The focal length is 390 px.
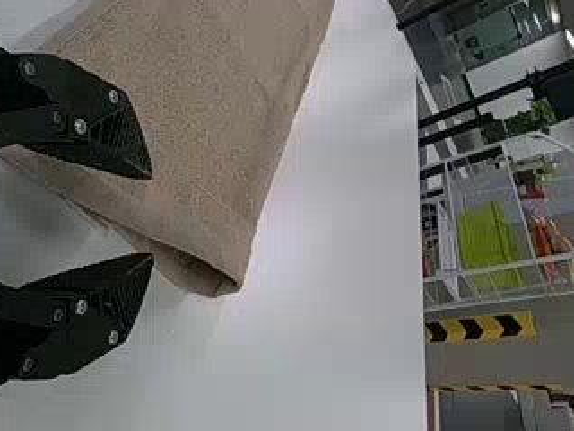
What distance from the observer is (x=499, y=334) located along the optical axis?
2094 mm

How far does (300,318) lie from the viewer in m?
0.336

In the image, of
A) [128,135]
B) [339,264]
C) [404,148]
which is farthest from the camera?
[404,148]

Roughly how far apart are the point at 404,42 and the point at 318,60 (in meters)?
0.663

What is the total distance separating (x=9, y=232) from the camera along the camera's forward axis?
0.564 ft

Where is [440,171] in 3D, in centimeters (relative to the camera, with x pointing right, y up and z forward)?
(86.9, 24.9, 220.1)

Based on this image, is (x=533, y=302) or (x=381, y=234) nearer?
(x=381, y=234)

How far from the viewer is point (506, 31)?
24.072 feet

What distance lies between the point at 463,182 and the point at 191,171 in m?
2.227

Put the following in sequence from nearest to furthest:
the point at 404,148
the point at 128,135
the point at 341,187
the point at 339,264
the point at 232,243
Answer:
the point at 128,135 → the point at 232,243 → the point at 339,264 → the point at 341,187 → the point at 404,148

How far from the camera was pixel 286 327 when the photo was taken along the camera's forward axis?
0.315 metres

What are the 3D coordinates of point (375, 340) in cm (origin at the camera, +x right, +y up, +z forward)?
(10.1, -14.2, 44.2)

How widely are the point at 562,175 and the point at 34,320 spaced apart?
101.09 inches

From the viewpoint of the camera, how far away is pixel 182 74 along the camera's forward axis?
28.3cm

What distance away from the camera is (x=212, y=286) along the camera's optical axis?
25.8 cm

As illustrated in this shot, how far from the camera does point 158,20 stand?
0.278m

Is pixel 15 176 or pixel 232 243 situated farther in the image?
pixel 232 243

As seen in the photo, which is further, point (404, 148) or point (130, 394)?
point (404, 148)

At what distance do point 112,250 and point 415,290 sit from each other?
0.494m

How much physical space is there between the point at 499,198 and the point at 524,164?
20.5 cm

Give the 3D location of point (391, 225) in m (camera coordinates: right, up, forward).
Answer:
(0.158, -0.015, 0.588)

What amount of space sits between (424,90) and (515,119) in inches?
157.10

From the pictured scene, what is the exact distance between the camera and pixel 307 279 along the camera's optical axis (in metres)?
0.360
